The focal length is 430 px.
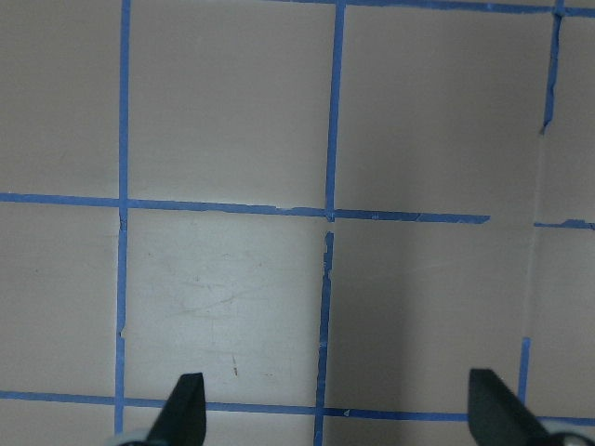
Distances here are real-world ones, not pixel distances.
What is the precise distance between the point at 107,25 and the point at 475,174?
0.452 m

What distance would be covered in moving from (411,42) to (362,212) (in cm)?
19.9

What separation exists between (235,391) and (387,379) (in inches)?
7.18

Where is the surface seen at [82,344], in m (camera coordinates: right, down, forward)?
(-0.260, 0.143, 0.514)

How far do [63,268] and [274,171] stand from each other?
27.3 cm

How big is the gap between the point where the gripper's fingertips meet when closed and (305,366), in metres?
0.373

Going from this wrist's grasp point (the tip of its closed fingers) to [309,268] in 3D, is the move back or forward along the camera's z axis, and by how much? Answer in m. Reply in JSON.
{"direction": "forward", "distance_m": 0.346}

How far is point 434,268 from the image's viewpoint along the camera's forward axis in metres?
0.506

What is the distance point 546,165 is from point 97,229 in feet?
1.725

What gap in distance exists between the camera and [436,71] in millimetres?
489

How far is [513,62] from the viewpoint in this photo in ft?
1.601

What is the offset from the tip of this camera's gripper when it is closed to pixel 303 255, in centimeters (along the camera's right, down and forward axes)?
(-0.8, -2.1, 34.5)

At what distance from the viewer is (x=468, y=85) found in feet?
1.608

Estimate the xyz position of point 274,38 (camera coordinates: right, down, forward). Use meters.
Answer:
(-0.029, -0.210, 0.486)

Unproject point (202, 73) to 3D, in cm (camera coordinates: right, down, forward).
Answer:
(-11.1, -17.1, 48.9)

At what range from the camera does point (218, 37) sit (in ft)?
1.594

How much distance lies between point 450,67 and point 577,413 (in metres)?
0.442

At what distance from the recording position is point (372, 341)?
0.513 metres

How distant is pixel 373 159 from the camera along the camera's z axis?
19.55 inches

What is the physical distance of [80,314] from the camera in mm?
511

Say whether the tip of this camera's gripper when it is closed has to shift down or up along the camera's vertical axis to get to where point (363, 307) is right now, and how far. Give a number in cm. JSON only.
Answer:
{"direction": "down", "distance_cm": 4.0}

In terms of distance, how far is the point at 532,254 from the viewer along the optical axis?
19.87 inches
